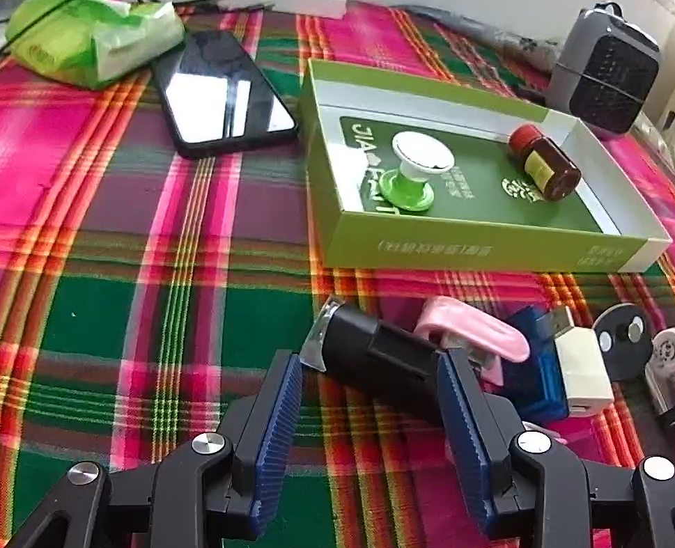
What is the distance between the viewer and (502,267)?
0.215 metres

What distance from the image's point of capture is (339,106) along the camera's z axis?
11.14 inches

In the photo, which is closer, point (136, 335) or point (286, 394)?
point (286, 394)

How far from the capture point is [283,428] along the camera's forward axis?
0.096 meters

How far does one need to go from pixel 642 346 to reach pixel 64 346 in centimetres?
27.5

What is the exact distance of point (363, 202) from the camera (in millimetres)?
226

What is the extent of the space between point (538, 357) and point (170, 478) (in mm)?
147

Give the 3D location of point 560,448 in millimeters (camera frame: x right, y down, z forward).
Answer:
(44, 36, 73)

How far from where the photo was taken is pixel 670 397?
177 millimetres

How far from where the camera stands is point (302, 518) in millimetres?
127

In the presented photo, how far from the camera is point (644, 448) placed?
0.543ft

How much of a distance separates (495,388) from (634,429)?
0.294 feet

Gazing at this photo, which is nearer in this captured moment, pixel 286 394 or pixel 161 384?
pixel 286 394

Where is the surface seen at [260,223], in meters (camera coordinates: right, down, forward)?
(-0.037, -0.024, 0.204)

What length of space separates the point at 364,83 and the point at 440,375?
0.734 ft

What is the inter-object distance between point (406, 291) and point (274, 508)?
5.23 inches

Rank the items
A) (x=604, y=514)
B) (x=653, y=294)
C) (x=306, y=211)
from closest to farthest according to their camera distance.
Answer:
(x=604, y=514) → (x=306, y=211) → (x=653, y=294)

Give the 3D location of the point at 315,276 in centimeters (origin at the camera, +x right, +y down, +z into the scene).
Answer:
(-1.0, 0.1, 19.1)

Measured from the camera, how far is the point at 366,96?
27.9cm

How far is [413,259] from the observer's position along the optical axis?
19.7 centimetres

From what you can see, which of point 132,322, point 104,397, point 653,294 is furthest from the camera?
point 653,294

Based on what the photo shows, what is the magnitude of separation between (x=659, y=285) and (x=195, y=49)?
0.396 meters
